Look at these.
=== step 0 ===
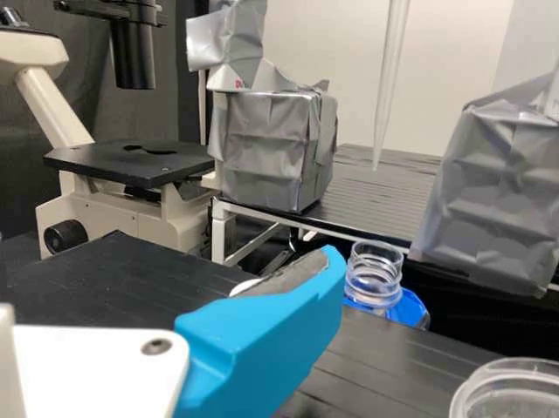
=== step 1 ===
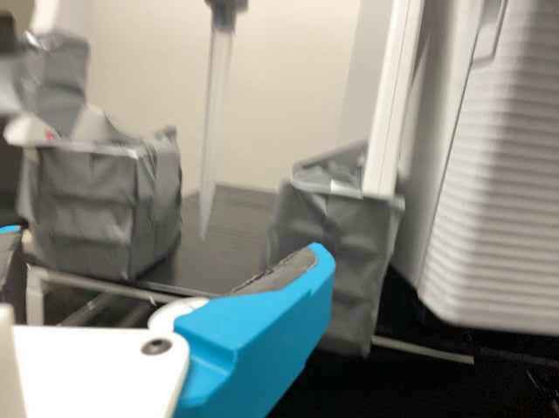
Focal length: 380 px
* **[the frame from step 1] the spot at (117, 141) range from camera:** 361 millimeters
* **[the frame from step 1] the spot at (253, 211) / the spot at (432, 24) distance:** 397 millimeters
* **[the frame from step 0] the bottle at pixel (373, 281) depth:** 243 millimeters
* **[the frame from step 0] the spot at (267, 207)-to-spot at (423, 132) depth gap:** 592 millimeters
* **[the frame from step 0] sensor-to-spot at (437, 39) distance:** 901 millimeters
